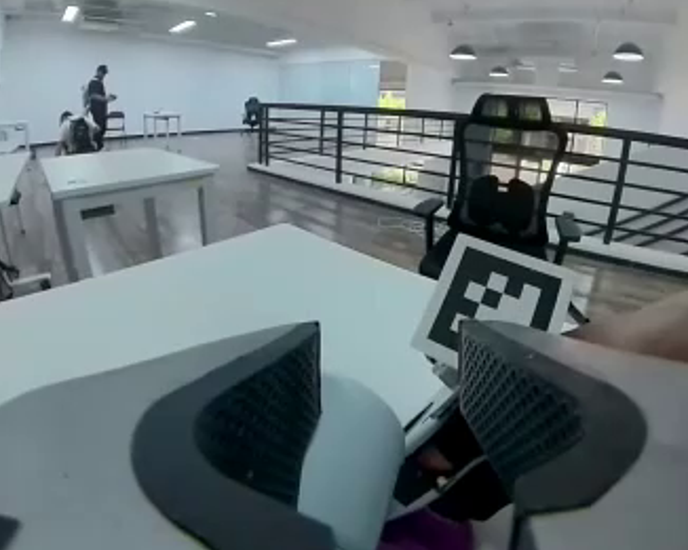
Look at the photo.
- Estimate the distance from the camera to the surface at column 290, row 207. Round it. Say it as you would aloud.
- Three hundred five centimetres
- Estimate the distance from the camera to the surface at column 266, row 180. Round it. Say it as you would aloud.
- Three hundred eighty-three centimetres
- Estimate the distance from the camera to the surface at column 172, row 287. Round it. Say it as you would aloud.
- Forty-seven centimetres
